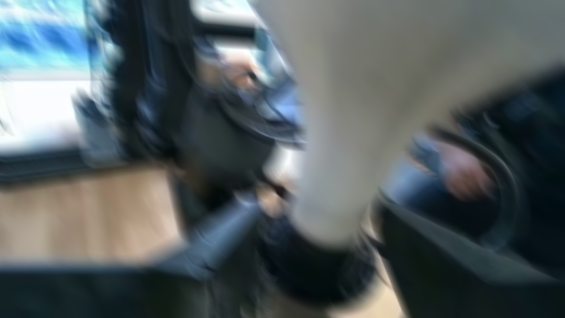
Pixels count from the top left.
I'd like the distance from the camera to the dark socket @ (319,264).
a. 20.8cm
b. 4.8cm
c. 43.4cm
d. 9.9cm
d
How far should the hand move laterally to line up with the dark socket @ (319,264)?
Right by 0.2cm.
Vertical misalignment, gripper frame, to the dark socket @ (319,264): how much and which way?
Down by 1.2cm.
